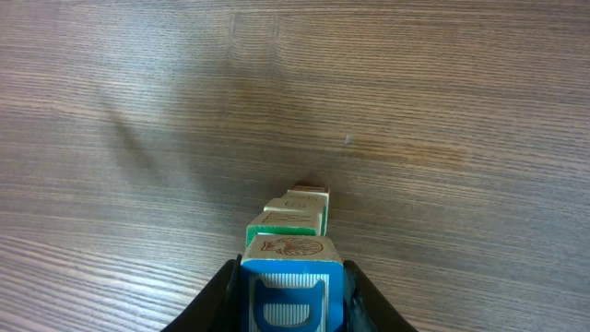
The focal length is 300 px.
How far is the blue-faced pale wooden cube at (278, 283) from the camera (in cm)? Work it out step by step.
True size ≈ 2.8 cm
Endpoints: (241, 283), (343, 283)
Size in the image = 343 - 241 = 102 px
Distance = focal length · true size / size in the image = 300 · 2.8 / 102 = 8.2 cm
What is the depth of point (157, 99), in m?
0.257
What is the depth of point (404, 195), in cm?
23.2
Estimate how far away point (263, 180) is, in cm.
24.7
